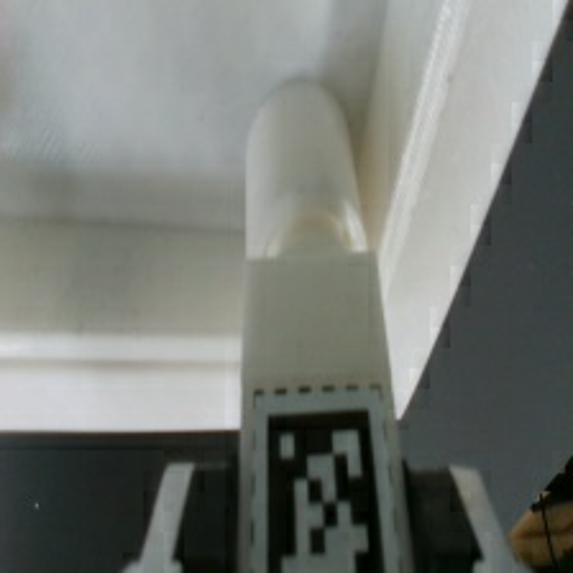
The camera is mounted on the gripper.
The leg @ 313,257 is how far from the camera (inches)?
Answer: The depth is 3.3 inches.
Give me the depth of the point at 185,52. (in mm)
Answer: Its depth is about 109 millimetres.
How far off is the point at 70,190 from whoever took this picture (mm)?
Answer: 125 millimetres, roughly.
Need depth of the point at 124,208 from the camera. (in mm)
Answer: I'd say 130 millimetres.
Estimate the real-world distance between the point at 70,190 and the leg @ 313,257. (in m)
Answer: The distance is about 0.085 metres.
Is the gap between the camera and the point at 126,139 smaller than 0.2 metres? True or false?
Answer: true
